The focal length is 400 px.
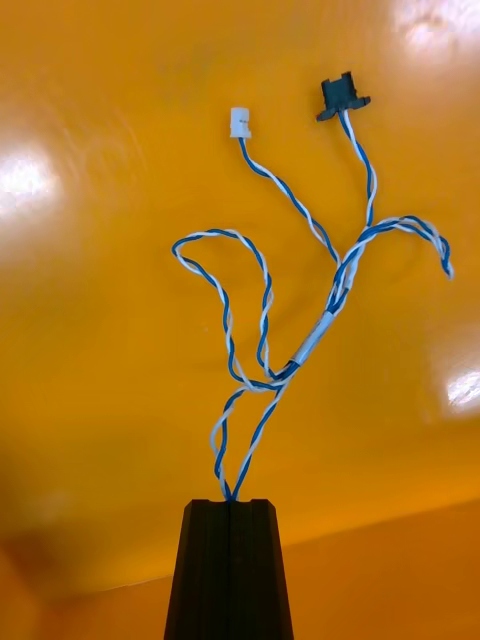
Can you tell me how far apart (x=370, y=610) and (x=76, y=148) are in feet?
0.672

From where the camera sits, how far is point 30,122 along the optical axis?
122mm

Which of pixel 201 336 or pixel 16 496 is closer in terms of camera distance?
pixel 201 336

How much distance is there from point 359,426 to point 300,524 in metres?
0.060

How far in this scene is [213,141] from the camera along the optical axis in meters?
0.124

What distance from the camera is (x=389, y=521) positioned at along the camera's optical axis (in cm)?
18.3

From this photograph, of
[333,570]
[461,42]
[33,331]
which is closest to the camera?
[461,42]

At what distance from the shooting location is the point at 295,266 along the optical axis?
138mm

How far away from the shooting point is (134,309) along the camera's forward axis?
5.67 inches

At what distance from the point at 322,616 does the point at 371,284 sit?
138 millimetres

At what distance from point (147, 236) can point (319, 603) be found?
16.6 cm

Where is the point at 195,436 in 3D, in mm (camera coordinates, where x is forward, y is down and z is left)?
(165, 49, 15)

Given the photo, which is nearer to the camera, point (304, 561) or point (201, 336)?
point (201, 336)

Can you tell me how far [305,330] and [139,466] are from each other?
9.4cm

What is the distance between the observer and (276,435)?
0.541 feet

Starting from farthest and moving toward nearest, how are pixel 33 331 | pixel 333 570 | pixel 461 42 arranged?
pixel 333 570 > pixel 33 331 > pixel 461 42

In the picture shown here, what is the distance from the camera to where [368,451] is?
168mm

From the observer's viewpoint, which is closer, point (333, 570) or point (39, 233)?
point (39, 233)

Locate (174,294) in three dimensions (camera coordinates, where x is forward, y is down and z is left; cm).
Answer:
(14.2, -0.9, 2.0)

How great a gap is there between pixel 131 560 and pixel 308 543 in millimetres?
87

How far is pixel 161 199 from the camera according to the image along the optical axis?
0.130 metres

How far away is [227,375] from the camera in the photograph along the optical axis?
0.154 meters

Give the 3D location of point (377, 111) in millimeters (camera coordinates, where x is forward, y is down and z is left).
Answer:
(121, -64, -45)
